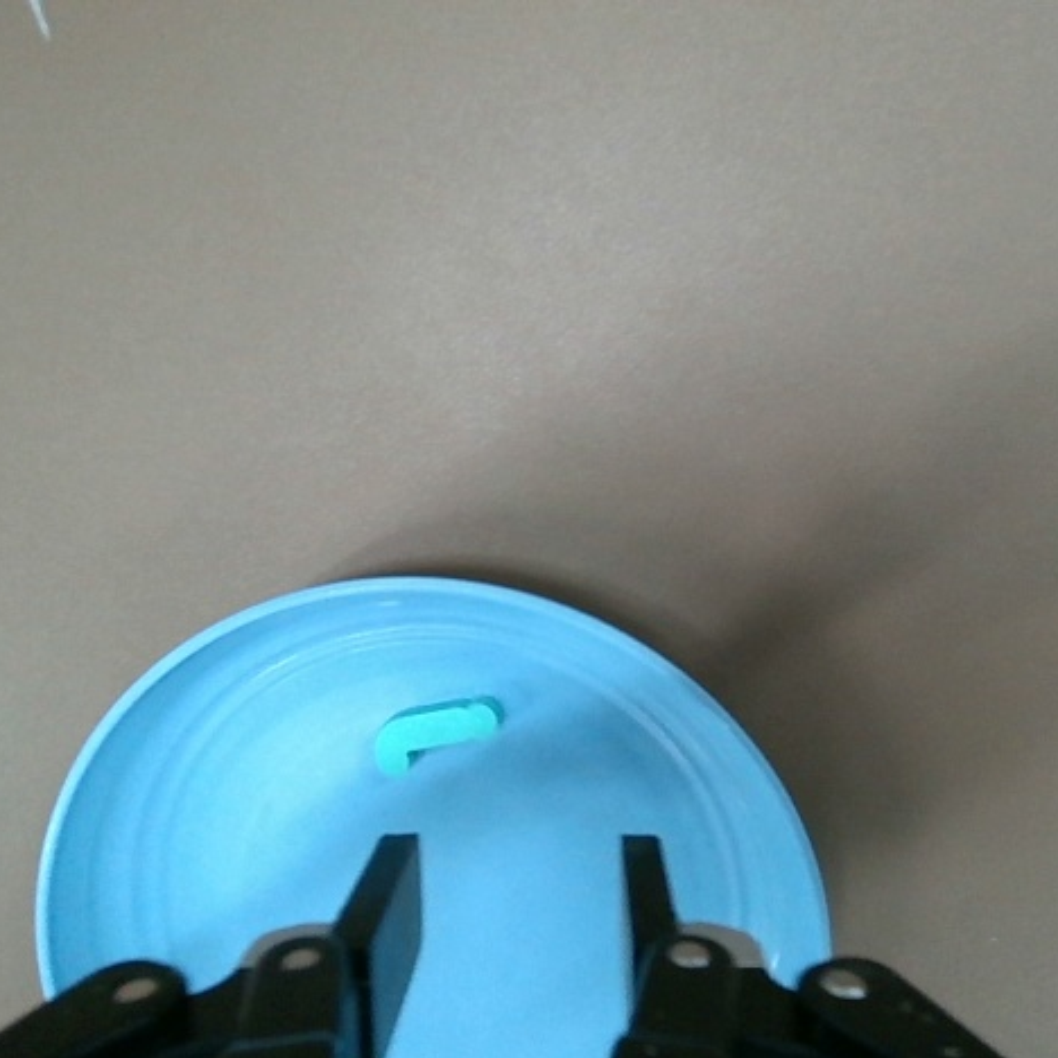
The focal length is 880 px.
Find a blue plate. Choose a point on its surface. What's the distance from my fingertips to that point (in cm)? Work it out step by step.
Where the fingertips would meet: at (517, 883), depth ≈ 16.4 cm
Blue plate: at (227, 803), depth ≈ 22.9 cm
Forward = object depth - fingertip depth = 22.9 - 16.4 = 6.5 cm
Right of the fingertips ≈ -8.0 cm
Down from the fingertips ≈ 0.4 cm
Straight-line distance = √(forward² + right² + down²) = √(6.5² + (-8.0)² + 0.4²) = 10.3 cm
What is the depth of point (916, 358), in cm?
20.9
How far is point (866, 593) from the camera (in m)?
0.22
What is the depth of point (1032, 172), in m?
0.20
